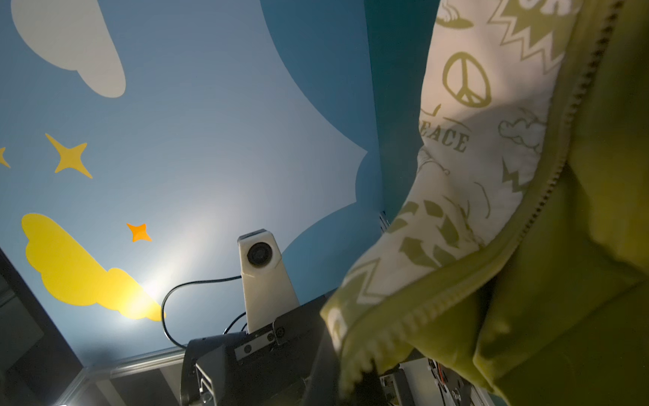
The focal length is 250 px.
Prompt: In this picture, how far from the camera is point (302, 316)?
Response: approximately 0.227 m

Prompt: Roughly how far is point (603, 299) from point (452, 405) in the actual scene?
Response: approximately 0.414 m

Prompt: Checking: how far is point (302, 316) from point (540, 43)?
Response: approximately 0.226 m

Prompt: Tell me the distance from the camera to point (540, 43).
Response: approximately 0.088 m

